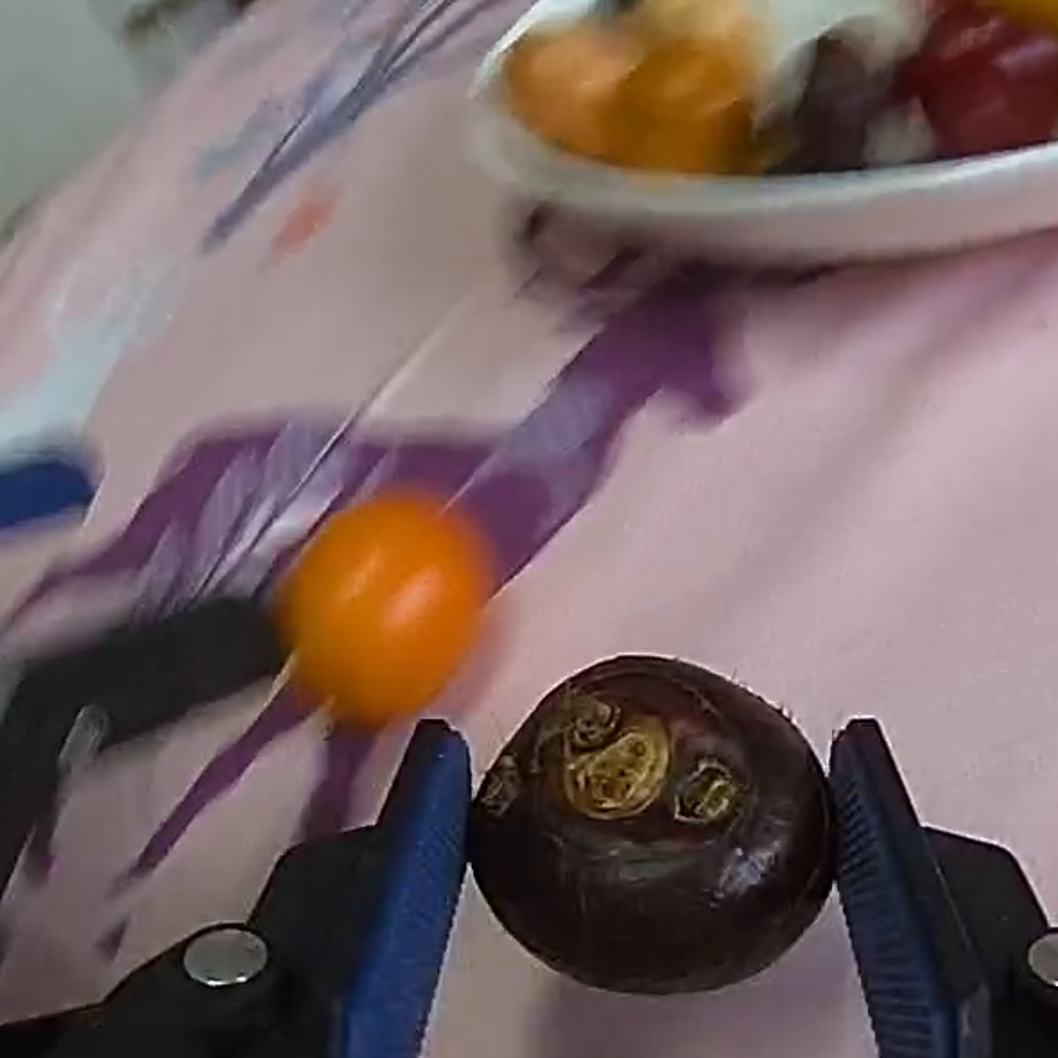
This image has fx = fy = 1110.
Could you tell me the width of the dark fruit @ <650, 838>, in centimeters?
3.8 cm
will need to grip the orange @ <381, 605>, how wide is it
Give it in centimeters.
3.3 cm
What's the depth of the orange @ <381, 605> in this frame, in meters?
0.175 m
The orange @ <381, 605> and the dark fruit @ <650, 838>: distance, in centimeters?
8.1 cm
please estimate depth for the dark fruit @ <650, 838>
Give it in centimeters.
10.8 cm
